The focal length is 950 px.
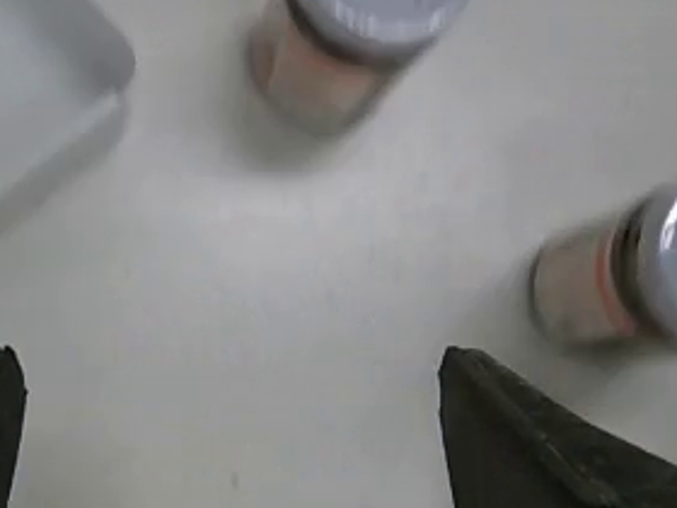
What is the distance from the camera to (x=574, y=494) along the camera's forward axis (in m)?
0.089

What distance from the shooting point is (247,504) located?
361 mm

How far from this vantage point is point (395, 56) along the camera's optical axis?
0.318 m

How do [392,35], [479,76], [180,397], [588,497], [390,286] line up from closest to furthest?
[588,497]
[392,35]
[180,397]
[390,286]
[479,76]

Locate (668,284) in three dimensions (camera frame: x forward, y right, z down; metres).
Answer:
(0.318, 0.107, 0.010)

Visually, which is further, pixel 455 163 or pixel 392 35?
pixel 455 163

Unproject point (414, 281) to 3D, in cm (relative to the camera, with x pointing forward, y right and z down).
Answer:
(39.5, 3.1, 1.2)

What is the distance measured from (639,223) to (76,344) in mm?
209

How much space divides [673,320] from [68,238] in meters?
0.221

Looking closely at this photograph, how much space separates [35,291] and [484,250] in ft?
0.607

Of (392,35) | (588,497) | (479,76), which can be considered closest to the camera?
(588,497)

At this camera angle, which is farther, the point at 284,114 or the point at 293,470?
the point at 284,114

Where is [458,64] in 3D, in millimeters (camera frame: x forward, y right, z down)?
(418, 51, -83)

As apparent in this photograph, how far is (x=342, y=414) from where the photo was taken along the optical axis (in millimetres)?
377

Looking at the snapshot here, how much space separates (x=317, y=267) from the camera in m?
0.386

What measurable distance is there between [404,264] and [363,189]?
3.5 cm

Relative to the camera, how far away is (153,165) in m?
0.376

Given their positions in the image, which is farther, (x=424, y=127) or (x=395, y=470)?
(x=424, y=127)

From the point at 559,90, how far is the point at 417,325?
4.98 inches

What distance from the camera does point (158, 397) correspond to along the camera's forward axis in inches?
14.19

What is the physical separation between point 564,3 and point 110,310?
0.246 meters

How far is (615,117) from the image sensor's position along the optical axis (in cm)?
43.3

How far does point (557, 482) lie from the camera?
92 millimetres
